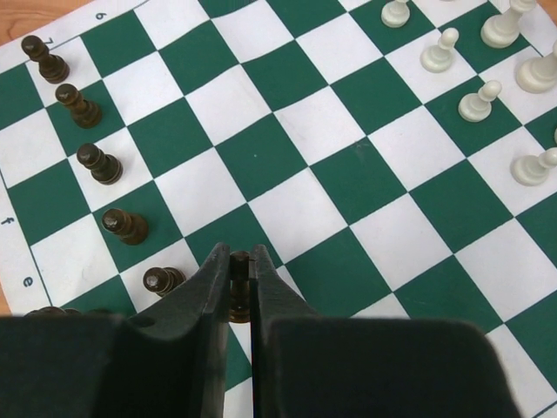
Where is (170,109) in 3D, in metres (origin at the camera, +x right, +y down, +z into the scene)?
(-0.062, -0.057, 0.211)

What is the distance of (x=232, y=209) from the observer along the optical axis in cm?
19.5

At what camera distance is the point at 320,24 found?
22.6 cm

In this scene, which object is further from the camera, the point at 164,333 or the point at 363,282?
the point at 363,282

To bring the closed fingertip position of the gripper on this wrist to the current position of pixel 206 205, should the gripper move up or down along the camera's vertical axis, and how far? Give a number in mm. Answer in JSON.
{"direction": "up", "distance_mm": 21}

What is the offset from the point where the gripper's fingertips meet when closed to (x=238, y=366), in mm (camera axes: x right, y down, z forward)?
(-4, 54, 26)

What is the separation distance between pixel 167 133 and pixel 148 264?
2.88 inches

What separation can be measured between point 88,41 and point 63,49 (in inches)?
0.62

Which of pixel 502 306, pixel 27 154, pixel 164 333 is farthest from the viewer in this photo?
pixel 27 154

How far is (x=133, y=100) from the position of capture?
0.213 m

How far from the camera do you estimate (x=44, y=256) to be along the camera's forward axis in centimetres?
18.9

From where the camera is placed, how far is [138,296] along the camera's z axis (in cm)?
18.3

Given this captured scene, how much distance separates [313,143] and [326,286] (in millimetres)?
76

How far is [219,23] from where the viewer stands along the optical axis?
0.226 m

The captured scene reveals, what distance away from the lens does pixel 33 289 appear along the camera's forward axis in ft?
0.605

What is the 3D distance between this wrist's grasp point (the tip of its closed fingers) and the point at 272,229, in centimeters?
4.6

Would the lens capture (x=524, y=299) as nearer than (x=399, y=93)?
Yes

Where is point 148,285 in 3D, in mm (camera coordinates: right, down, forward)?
(-57, 33, 160)

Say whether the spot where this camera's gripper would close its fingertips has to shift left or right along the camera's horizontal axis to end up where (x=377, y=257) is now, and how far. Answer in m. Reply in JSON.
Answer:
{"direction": "right", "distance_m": 0.063}

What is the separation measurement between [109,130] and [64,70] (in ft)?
0.160

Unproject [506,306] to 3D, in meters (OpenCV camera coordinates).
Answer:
(0.107, 0.046, 0.182)

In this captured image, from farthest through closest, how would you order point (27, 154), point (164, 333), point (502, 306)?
point (27, 154)
point (502, 306)
point (164, 333)

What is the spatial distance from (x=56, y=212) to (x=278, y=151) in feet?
0.410

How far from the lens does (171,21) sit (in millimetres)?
228

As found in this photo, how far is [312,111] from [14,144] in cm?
17.2

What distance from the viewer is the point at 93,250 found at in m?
0.189

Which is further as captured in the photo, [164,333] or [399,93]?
[399,93]
